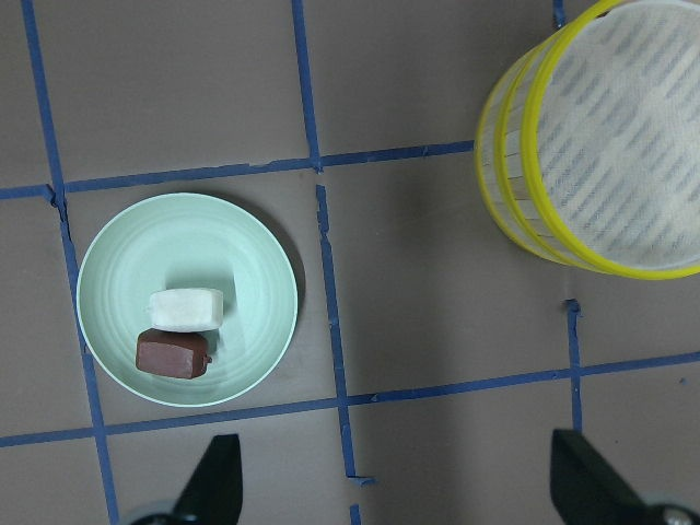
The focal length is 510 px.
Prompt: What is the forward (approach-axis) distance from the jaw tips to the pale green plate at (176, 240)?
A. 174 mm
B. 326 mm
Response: B. 326 mm

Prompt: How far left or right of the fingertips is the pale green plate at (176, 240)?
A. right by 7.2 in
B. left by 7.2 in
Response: B. left by 7.2 in

